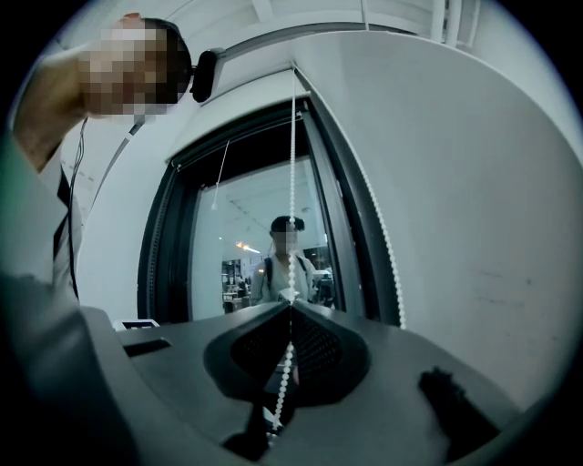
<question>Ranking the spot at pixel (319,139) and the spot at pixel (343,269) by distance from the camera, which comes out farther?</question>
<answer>The spot at pixel (319,139) lies farther out.</answer>
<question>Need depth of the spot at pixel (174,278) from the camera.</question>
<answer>471 mm from the camera.</answer>
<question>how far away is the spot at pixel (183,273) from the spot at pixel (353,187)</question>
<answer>Best guess: 730 mm.</answer>
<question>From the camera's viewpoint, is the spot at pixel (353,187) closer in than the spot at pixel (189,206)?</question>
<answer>Yes.</answer>
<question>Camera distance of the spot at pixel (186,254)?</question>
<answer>That's 551 mm.</answer>
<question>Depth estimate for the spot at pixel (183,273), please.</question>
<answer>Its depth is about 520 mm.</answer>
